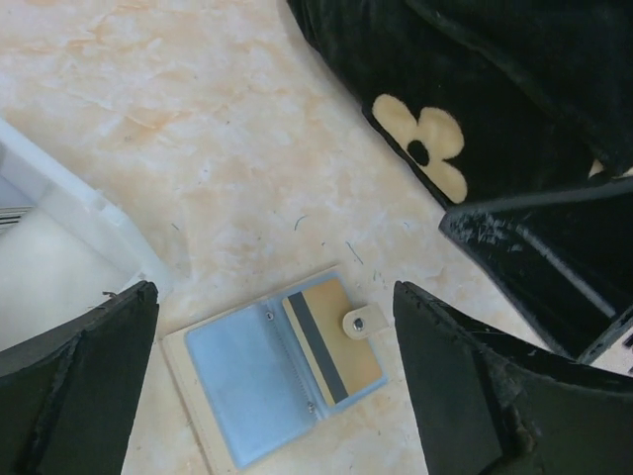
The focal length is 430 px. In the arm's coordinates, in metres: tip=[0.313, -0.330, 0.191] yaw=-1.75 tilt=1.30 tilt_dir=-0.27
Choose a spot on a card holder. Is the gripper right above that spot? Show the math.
Card holder: pixel (271, 373)
Spot straight below the gripper: (198, 360)
Error right in the image ~ 0.053 m
Error up in the image ~ -0.007 m
Image right, in the arm's axes = (cos(yaw), sin(yaw)) = (cos(-1.75), sin(-1.75)) = (-0.178, -0.984)
Image up, in the arm's axes = (-sin(yaw), cos(yaw)) = (0.984, -0.178)
Move = error right * image right + error up * image up = 0.053 * (-0.178, -0.984) + (-0.007) * (0.984, -0.178) = (-0.016, -0.051) m
Goal = tip + move = (0.313, -0.330) + (-0.016, -0.051) = (0.297, -0.381) m
Distance to move = sqrt((-0.016)**2 + (-0.051)**2) = 0.053 m
Lined up (within 0.02 m)? 0.053 >= 0.02, so no
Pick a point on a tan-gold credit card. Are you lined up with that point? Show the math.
Tan-gold credit card: pixel (341, 358)
Spot straight below the gripper: (198, 360)
Error right in the image ~ 0.108 m
Error up in the image ~ 0.005 m
Image right, in the arm's axes = (cos(yaw), sin(yaw)) = (cos(-1.75), sin(-1.75)) = (-0.178, -0.984)
Image up, in the arm's axes = (-sin(yaw), cos(yaw)) = (0.984, -0.178)
Move = error right * image right + error up * image up = 0.108 * (-0.178, -0.984) + 0.005 * (0.984, -0.178) = (-0.014, -0.107) m
Goal = tip + move = (0.313, -0.330) + (-0.014, -0.107) = (0.299, -0.437) m
Distance to move = sqrt((-0.014)**2 + (-0.107)**2) = 0.108 m
Lined up (within 0.02 m)? 0.108 >= 0.02, so no
